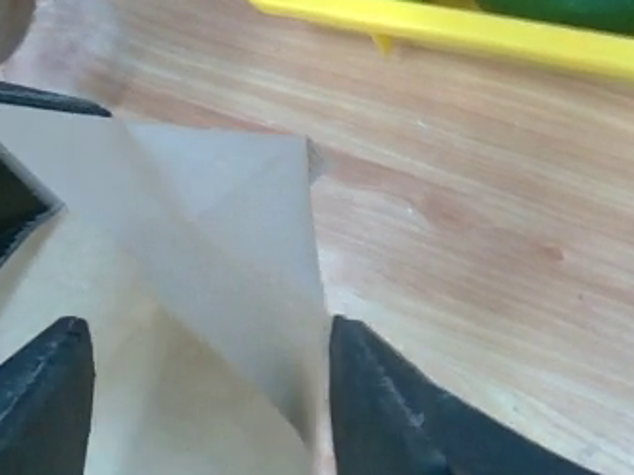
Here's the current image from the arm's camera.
<question>What is the distance between the camera and the spot at pixel (504, 31) (inches)? Tell me briefly.</question>
<answer>The z-distance from the camera to the spot at pixel (504, 31) is 12.5 inches.</answer>
<question>the depth at the spot at pixel (528, 95) (inches)? Tell me briefly.</question>
<answer>The z-distance from the camera to the spot at pixel (528, 95) is 14.8 inches.</answer>
<question>Depth of the spot at pixel (55, 388) from the viewer (inches)? Tell me briefly.</question>
<answer>The estimated depth of the spot at pixel (55, 388) from the camera is 4.4 inches.</answer>
<question>I'd like the distance from the camera to the spot at pixel (578, 233). Give it in inches. Tell me briefly.</question>
<answer>The spot at pixel (578, 233) is at a depth of 14.2 inches.</answer>
<question>Judge whether the spot at pixel (578, 169) lies more than 19 inches away from the camera.</question>
<answer>no</answer>
